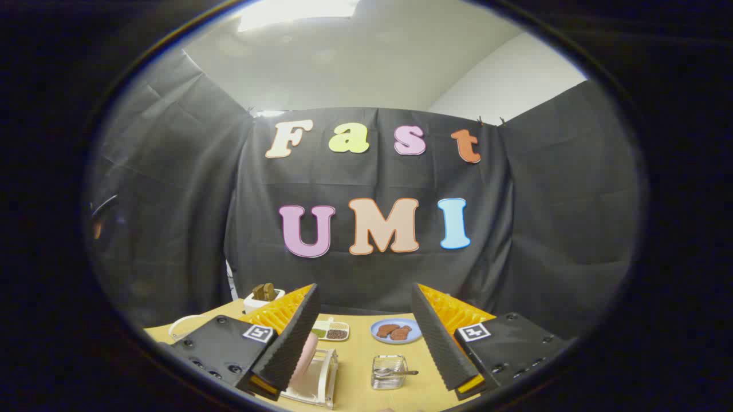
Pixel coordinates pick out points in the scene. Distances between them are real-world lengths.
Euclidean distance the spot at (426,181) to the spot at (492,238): 54.1cm
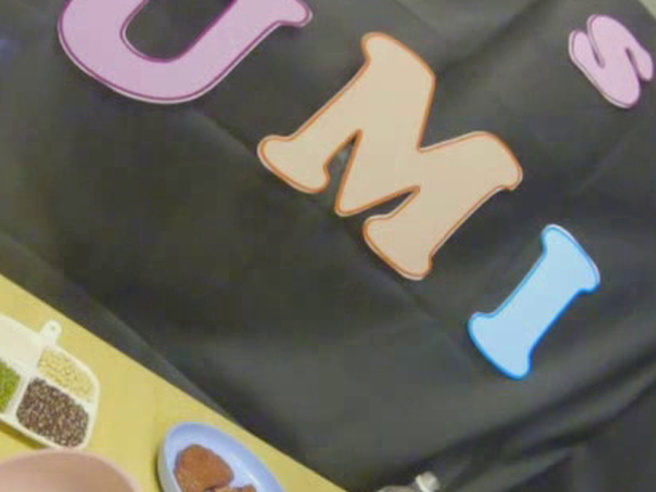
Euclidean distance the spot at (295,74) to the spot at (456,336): 53.8cm
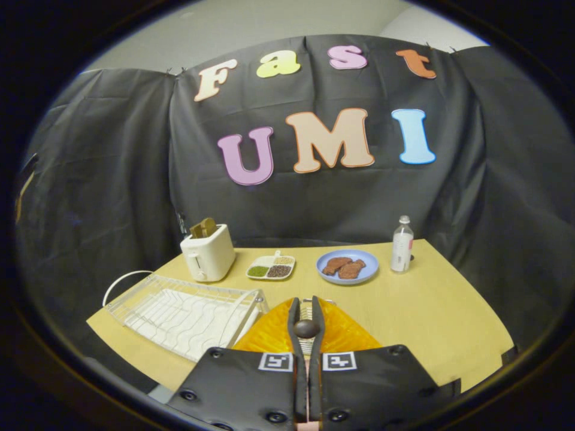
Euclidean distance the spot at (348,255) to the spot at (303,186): 39.5cm
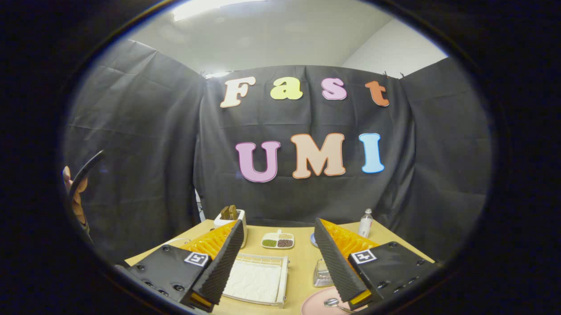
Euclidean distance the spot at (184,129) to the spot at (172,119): 14.2cm
